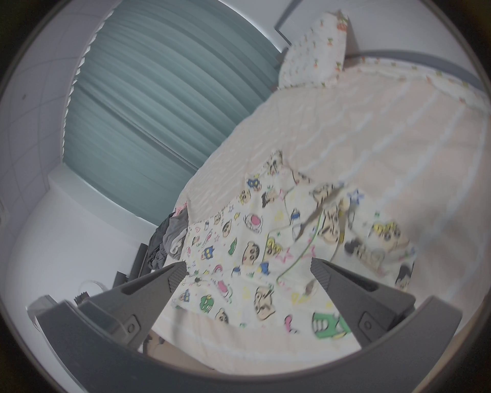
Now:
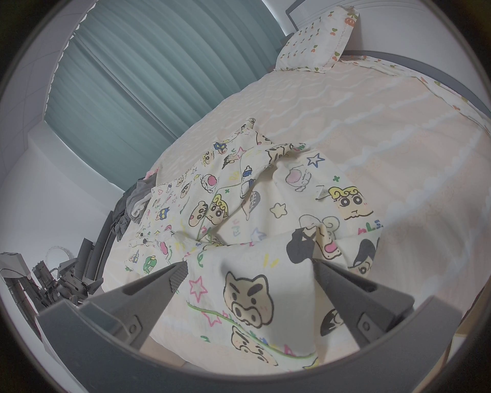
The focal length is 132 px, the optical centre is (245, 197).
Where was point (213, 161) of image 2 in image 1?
[250, 199]
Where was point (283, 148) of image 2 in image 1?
[326, 190]
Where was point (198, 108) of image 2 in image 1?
[211, 136]
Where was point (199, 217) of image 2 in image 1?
[252, 258]
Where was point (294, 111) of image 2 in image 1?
[319, 139]
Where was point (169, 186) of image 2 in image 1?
[207, 223]
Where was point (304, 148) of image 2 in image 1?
[344, 186]
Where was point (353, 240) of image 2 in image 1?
[395, 266]
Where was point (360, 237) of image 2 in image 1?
[400, 263]
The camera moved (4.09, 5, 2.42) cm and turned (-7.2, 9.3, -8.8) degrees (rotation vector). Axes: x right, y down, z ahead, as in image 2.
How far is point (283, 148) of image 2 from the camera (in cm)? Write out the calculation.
In image 1: (326, 190)
Lens distortion: too large to triangulate
Depth ≈ 17.3 cm
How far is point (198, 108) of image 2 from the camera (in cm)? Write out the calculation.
In image 1: (211, 136)
Lens distortion: too large to triangulate
Depth ≈ 128.8 cm
